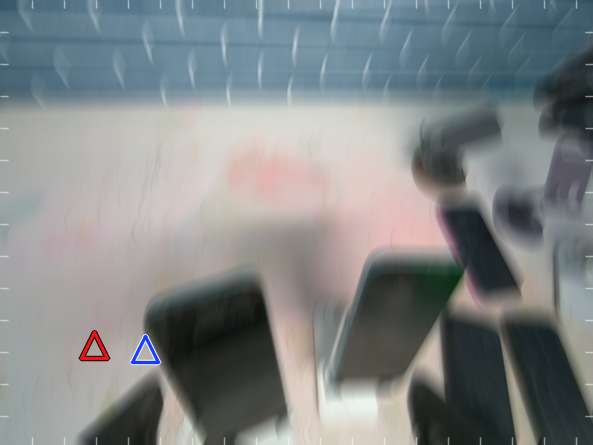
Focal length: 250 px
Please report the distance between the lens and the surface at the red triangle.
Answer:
264 mm.
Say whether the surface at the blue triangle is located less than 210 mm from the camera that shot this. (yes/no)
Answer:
No.
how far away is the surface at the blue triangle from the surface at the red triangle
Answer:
58 mm.
